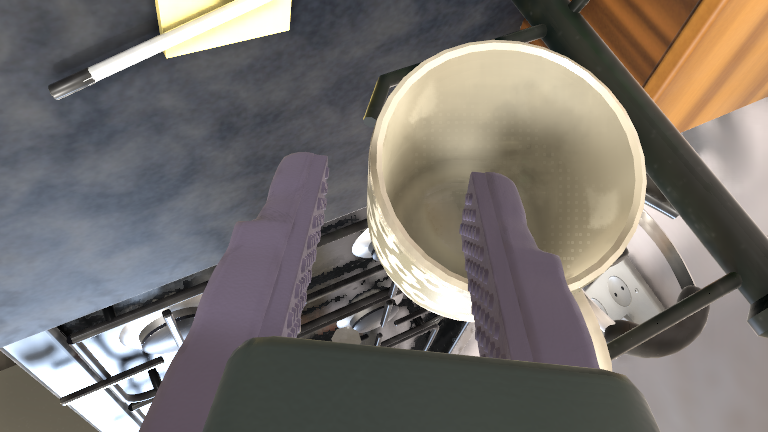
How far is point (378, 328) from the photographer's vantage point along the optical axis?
1113 mm

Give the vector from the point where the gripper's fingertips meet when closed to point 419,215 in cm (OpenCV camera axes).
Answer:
(1.2, 0.5, 12.3)

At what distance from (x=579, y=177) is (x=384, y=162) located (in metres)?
0.07

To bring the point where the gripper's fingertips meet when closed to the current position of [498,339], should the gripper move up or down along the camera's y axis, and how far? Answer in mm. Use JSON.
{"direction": "down", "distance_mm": 26}

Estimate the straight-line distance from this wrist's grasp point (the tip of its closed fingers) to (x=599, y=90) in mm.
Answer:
89

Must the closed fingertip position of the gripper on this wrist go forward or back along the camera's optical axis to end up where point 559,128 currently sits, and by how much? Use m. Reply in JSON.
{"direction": "forward", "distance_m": 0.079}

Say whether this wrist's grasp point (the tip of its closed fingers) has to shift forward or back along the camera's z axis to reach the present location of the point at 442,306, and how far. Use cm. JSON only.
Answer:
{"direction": "forward", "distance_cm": 5.9}

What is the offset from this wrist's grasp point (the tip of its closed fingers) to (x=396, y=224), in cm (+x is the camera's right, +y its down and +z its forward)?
(0.1, 0.8, 3.0)

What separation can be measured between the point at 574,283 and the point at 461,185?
0.11 m

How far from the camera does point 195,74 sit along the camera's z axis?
395 millimetres

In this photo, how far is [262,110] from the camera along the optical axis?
17.81 inches

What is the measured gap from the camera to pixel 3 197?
0.41 metres

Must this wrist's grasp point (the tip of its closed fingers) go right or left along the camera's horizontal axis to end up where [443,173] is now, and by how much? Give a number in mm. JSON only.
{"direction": "right", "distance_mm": 23}

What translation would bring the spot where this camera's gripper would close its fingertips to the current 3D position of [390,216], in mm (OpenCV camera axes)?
(-1, 6, 30)

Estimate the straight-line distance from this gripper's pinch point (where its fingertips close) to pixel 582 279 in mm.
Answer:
66

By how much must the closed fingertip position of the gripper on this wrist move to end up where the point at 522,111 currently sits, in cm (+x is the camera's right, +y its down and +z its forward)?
(4.9, -3.3, 8.4)

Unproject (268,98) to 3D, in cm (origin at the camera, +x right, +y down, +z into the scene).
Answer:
(-7.6, -7.8, 44.5)

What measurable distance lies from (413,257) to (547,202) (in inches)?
4.00

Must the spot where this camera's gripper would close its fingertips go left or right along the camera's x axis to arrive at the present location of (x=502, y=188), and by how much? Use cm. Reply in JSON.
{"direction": "right", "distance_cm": 2.4}

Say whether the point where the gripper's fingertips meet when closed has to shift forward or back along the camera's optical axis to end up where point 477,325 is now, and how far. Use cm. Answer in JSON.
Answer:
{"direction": "back", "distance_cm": 3.5}
